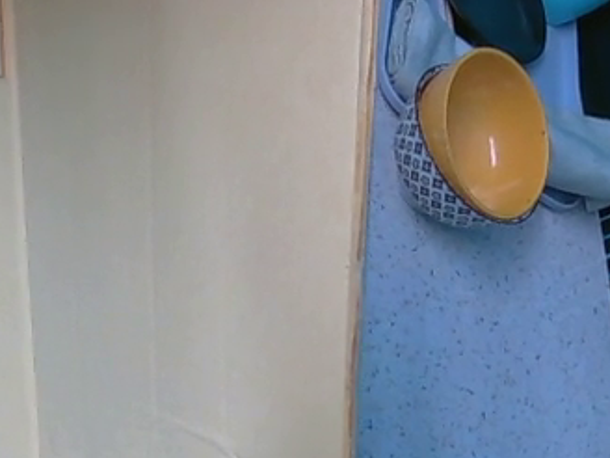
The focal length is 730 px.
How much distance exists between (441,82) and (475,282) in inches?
5.88

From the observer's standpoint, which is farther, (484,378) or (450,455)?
(484,378)

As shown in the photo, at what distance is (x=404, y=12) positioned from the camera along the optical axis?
1.826ft

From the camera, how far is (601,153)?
57.2cm

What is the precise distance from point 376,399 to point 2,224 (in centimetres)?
30.1

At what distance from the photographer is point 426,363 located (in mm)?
468

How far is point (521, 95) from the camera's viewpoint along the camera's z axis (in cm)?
50.2

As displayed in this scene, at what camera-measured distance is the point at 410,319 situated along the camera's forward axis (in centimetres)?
47.5

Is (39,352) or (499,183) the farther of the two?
(499,183)

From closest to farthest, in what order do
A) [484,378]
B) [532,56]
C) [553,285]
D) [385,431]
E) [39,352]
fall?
[39,352]
[385,431]
[484,378]
[553,285]
[532,56]

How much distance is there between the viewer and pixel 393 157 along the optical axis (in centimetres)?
52.7

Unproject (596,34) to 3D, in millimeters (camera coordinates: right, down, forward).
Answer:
(289, -192, 724)

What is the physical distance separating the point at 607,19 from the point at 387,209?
0.374 m

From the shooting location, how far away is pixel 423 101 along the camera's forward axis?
0.467m

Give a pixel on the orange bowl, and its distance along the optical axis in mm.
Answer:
(482,144), 511 mm

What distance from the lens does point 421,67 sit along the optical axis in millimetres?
537

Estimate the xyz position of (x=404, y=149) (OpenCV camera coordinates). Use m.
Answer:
(0.065, -0.050, 0.475)

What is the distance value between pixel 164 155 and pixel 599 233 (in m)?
0.575
